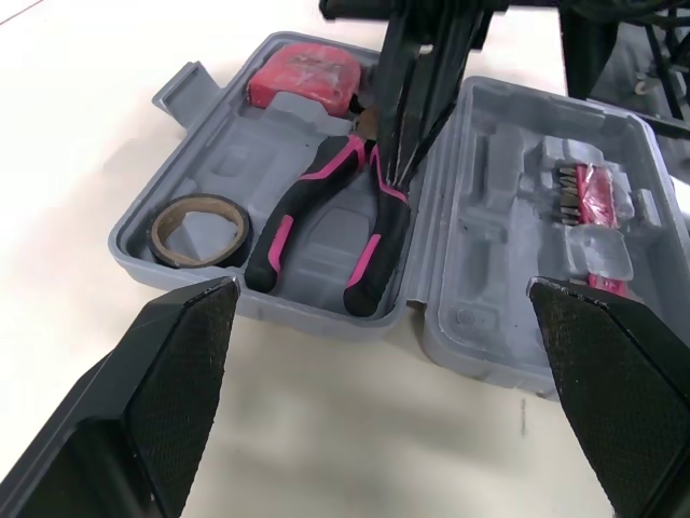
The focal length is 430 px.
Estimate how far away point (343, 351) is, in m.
0.18
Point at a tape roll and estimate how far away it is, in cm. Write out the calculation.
Position in the image: (168, 218)
Endpoints: (148, 231), (250, 231)
Span in pixels = 250 - 148 = 102 px
Real span ≈ 4.2 cm
Depth = focal length · real span / span in pixels = 430 · 4.2 / 102 = 17.7 cm
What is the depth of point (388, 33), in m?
0.19
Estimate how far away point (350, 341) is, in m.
0.18
